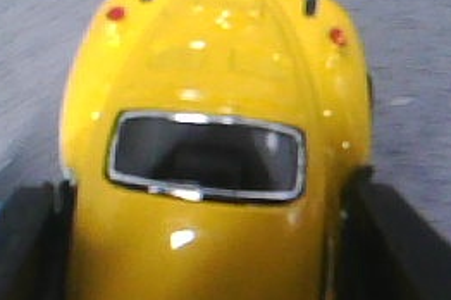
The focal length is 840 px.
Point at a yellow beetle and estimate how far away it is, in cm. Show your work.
Pixel: (217, 128)
Edges: (74, 231), (336, 240)
Apparent size = sqrt((336 - 74)^2 + (240 - 231)^2) = 262 px
Actual size: about 3.6 cm
Distance = focal length * actual size / apparent size = 840 * 3.6 / 262 = 11.5 cm
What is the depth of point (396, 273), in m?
0.10
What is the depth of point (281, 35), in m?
0.12
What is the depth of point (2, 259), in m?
0.10
